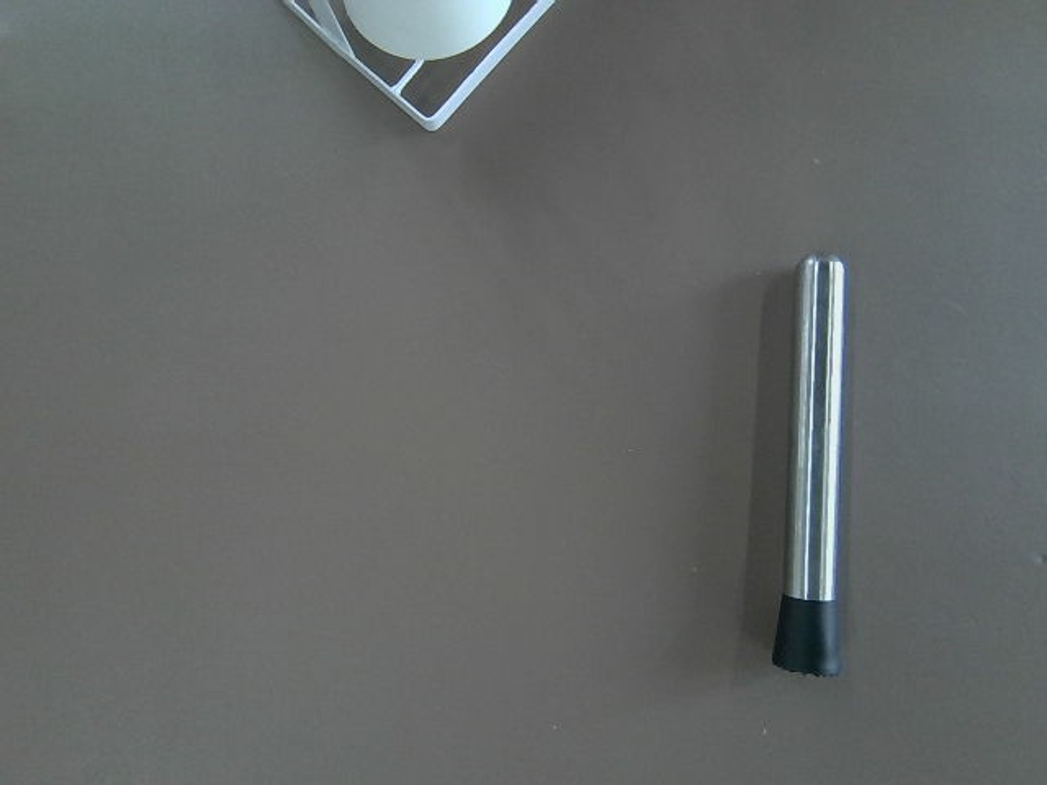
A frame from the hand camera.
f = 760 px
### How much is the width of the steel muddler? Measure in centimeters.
2.5 centimetres

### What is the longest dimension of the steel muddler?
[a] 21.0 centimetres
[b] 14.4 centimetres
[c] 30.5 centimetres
a

